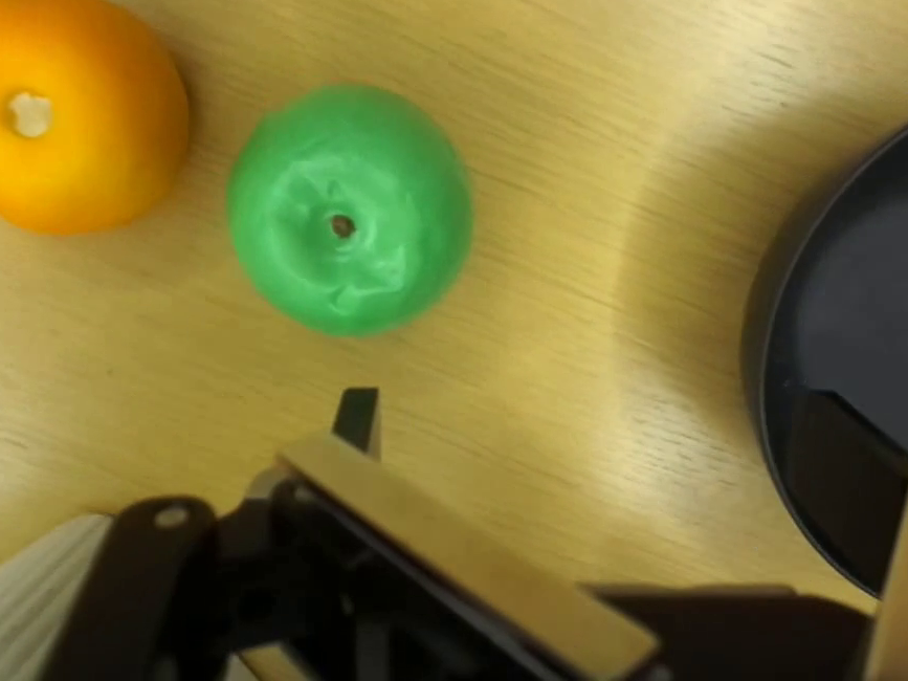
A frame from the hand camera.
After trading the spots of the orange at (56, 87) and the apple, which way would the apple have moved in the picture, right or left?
left

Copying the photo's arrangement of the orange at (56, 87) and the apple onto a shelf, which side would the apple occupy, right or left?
right

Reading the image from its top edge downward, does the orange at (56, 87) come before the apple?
yes

